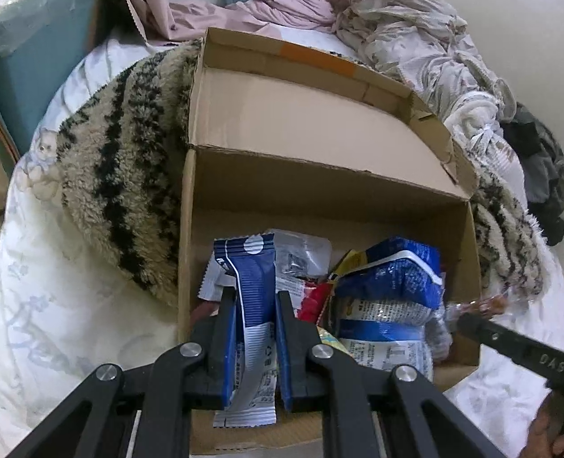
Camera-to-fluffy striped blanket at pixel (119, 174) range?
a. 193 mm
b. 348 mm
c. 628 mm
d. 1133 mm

a

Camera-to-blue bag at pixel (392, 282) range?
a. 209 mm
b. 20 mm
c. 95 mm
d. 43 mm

a

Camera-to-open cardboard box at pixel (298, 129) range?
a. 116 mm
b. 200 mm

b

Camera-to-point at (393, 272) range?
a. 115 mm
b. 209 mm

b

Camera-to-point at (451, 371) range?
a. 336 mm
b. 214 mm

b

